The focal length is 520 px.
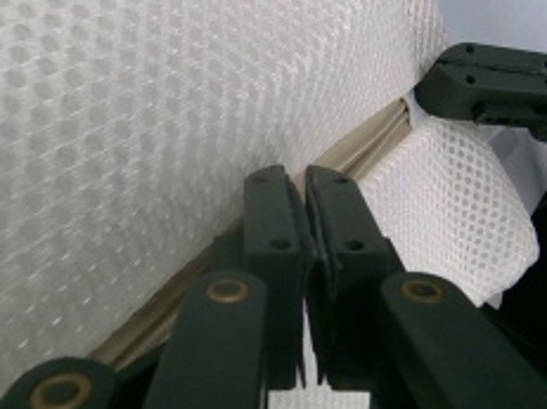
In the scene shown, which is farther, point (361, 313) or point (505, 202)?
point (505, 202)

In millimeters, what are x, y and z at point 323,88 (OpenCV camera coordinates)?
(13, -31, 134)

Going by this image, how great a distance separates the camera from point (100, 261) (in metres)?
0.102

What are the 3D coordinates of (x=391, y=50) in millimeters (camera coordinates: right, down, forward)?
(37, -49, 162)

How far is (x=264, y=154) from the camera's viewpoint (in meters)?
0.112

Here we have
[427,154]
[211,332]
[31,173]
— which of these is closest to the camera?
[211,332]

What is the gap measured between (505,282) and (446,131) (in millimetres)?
59

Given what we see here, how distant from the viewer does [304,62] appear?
0.125 m

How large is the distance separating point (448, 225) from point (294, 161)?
7.8cm

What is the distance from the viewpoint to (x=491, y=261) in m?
0.189

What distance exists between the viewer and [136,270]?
3.96 inches

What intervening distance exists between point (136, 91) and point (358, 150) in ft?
0.271

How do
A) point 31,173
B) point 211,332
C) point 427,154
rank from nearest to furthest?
point 211,332
point 31,173
point 427,154

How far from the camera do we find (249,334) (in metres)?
0.063

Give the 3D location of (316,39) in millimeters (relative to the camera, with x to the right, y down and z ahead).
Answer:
(10, -41, 126)

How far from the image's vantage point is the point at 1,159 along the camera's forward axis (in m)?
0.087

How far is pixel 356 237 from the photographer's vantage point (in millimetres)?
82

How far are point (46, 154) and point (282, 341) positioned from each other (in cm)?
5.4

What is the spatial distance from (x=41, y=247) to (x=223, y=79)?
2.04 inches

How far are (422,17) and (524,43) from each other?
0.126 m

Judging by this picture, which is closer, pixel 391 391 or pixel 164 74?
pixel 391 391

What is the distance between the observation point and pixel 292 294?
0.079 m

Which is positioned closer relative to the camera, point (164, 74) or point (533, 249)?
point (164, 74)
